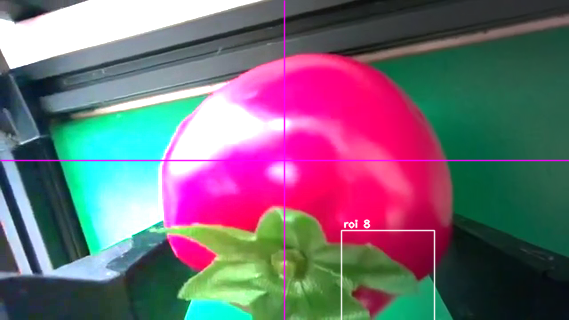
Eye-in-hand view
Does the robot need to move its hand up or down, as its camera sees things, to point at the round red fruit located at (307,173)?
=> Should be up.
